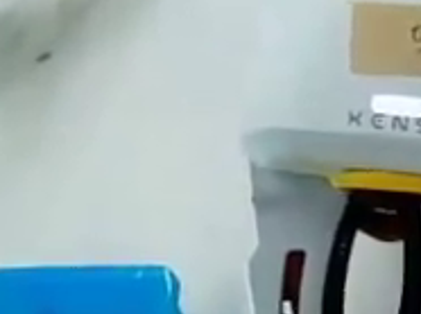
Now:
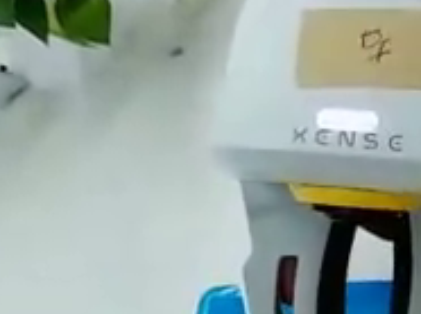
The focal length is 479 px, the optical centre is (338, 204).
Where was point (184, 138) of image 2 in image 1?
[31, 140]
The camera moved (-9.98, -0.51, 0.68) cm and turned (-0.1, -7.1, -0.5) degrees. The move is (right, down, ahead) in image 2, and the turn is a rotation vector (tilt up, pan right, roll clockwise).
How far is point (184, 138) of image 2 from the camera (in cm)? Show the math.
In image 1: (31, 140)
Lens distortion: too large to triangulate
Depth ≈ 39.5 cm
